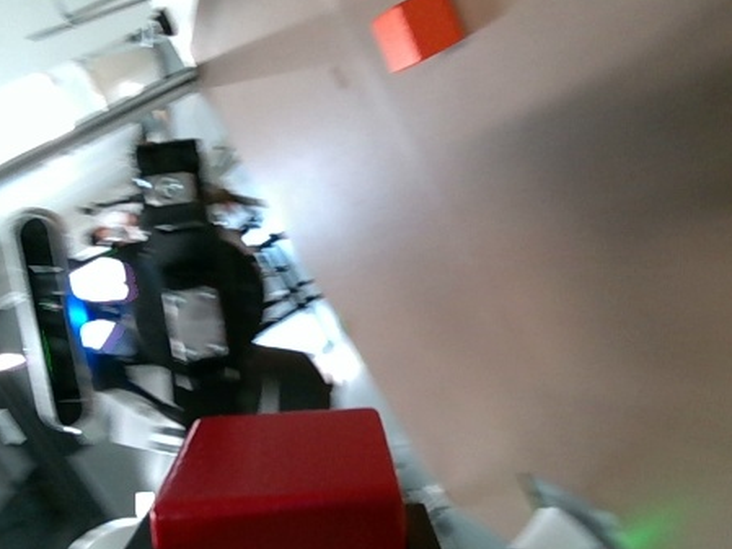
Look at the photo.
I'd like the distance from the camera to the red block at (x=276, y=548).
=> 12.2 centimeters
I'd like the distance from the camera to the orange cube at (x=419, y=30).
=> 53.6 centimeters
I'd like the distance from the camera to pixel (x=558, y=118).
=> 50.5 centimeters
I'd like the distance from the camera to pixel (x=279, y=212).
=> 139.2 centimeters
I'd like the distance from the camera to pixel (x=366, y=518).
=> 12.4 centimeters
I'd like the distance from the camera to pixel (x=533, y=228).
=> 61.0 centimeters
